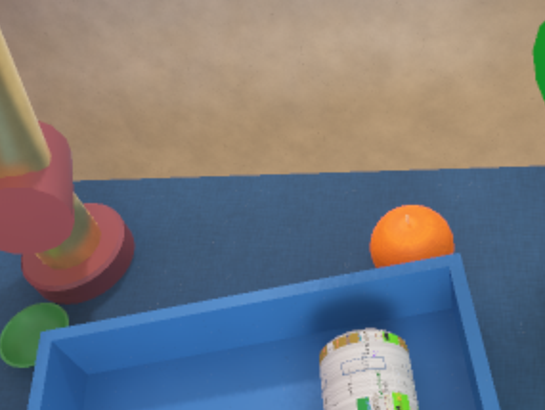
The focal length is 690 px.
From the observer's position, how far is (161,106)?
1.155 m

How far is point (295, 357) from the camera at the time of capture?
66.0 cm

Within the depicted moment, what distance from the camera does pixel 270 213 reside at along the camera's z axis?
0.791 m

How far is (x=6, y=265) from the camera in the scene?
0.845 metres

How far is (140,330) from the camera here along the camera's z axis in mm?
652

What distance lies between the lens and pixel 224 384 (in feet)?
2.169
